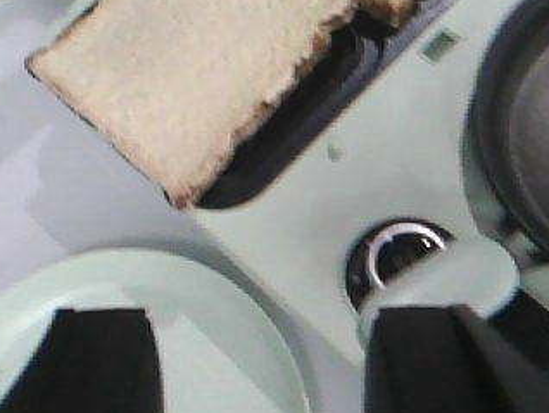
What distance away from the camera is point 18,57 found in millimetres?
485

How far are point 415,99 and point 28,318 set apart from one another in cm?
21.6

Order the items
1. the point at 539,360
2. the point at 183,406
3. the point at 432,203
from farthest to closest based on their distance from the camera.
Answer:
the point at 183,406 > the point at 432,203 > the point at 539,360

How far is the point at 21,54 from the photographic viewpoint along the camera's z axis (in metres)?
0.49

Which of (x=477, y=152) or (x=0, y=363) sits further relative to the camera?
(x=0, y=363)

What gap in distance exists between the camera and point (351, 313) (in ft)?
1.15

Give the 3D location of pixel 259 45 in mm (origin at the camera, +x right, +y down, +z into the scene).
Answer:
(-6, -71, 370)

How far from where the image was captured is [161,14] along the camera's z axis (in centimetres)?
37.9

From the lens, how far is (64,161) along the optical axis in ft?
1.51

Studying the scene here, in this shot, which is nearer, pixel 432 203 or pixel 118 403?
pixel 118 403

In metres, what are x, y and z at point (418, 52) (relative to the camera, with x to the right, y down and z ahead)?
(0.066, -0.070, 0.385)

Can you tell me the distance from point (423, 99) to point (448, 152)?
0.090 ft

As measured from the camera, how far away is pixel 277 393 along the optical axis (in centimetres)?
39.4

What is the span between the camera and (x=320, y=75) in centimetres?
38.9

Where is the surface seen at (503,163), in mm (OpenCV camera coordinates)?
(93, -18, 352)

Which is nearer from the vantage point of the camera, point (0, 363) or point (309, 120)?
point (309, 120)

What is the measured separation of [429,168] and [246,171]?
0.08 meters

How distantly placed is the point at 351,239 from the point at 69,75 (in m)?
0.15

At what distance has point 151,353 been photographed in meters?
0.11

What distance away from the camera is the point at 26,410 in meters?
0.09

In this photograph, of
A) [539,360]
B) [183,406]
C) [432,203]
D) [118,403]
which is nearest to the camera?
[118,403]

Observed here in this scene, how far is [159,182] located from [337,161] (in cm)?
7.8

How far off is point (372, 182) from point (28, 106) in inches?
8.48
